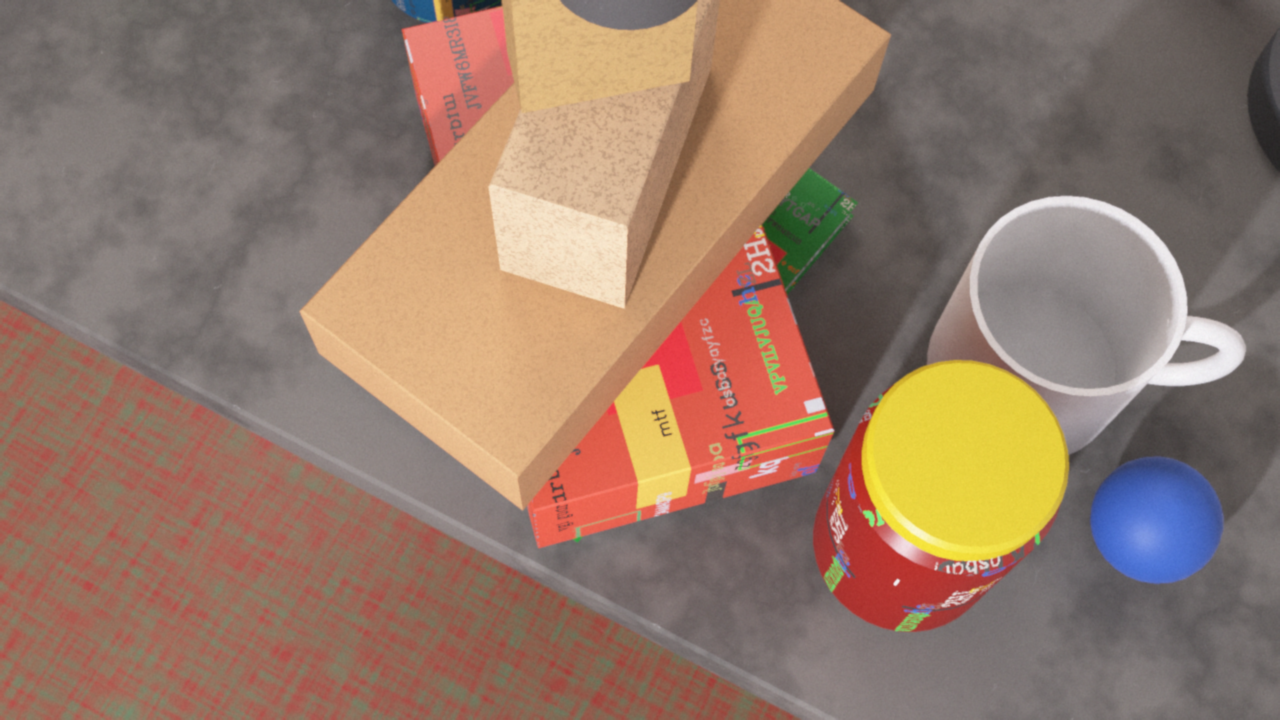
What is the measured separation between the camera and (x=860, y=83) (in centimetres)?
64.6

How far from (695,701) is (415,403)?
1.000 m

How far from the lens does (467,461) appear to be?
1.973 ft

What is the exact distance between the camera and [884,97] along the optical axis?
76.3cm

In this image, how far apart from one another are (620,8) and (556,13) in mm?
31

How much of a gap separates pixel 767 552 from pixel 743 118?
0.628 ft

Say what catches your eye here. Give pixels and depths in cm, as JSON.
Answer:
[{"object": "mug", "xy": [1078, 312], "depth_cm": 71.9}, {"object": "box", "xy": [552, 346], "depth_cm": 58.3}]

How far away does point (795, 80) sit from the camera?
627 mm

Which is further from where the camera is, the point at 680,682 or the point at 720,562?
the point at 680,682

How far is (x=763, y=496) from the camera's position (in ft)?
2.256

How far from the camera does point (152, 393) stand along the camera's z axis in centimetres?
161.8

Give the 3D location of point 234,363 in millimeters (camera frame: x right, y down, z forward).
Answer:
(-185, 2, 704)

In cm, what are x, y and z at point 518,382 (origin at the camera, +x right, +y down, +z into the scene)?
(-4.5, 0.8, 57.7)

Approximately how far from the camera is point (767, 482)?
66.9cm

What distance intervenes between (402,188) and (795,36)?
0.695ft

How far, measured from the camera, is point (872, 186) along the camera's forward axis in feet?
2.444

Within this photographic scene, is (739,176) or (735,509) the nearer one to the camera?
(739,176)
